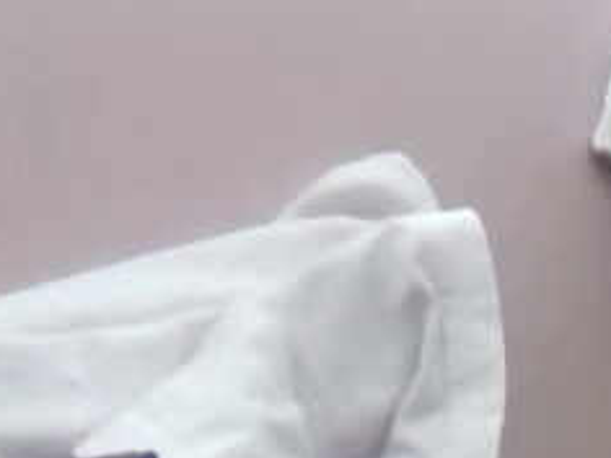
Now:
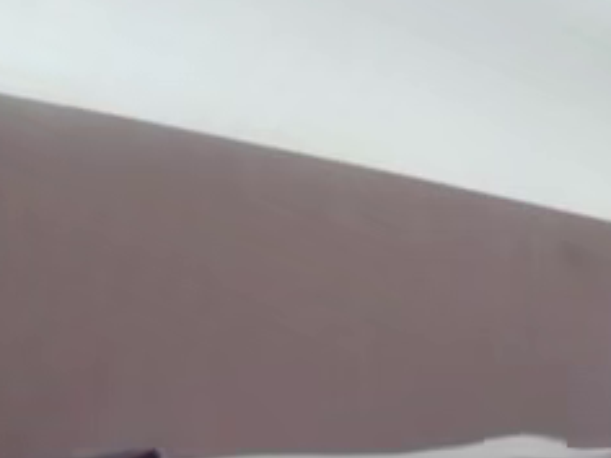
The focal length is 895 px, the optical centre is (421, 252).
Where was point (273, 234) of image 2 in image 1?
out of view
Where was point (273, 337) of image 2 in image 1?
[101, 27]
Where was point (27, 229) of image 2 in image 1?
out of view
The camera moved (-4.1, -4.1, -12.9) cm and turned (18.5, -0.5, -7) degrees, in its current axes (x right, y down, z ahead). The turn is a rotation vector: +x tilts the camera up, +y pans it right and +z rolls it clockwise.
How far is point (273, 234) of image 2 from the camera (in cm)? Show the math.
Match in image 1: out of view, so can't triangulate
Depth ≈ 51.6 cm
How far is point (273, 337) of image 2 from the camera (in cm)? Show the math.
Match in image 1: (101, 27)
Lens distortion: too large to triangulate
Depth ≈ 48.6 cm
